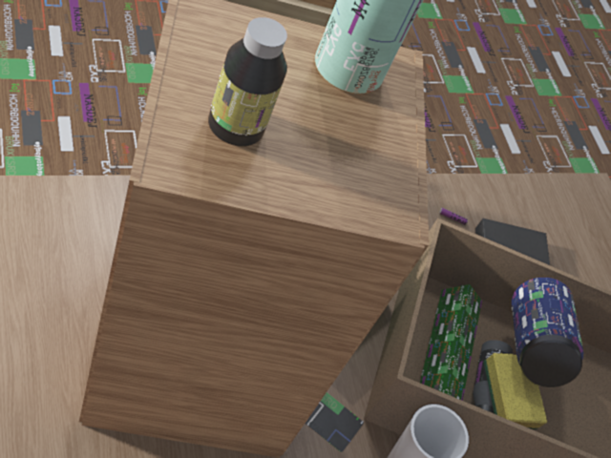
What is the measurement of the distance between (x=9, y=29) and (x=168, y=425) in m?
1.681

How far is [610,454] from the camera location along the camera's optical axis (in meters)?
1.230

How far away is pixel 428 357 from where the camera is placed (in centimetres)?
120.5

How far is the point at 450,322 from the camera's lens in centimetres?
122.5

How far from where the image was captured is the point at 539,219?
1452 mm

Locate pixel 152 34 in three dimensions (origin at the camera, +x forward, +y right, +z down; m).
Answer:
(2.540, -0.428, -0.543)

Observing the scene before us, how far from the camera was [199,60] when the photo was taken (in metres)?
0.786

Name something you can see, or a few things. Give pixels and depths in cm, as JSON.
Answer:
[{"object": "box", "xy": [452, 341], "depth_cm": 120.0}, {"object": "card", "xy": [334, 423], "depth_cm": 114.3}]

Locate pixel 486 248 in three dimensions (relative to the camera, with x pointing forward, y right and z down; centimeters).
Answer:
(123.7, 24.6, 2.7)

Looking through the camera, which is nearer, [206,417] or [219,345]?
[219,345]

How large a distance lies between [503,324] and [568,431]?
0.563 ft

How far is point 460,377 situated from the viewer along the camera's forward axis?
117.9 centimetres

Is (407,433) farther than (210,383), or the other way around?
(407,433)

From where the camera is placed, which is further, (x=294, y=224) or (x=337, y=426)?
(x=337, y=426)

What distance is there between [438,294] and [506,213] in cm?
22.0

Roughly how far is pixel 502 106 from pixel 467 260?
5.321 feet

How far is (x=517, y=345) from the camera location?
115.0 centimetres

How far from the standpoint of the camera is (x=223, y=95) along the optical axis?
70.9 centimetres
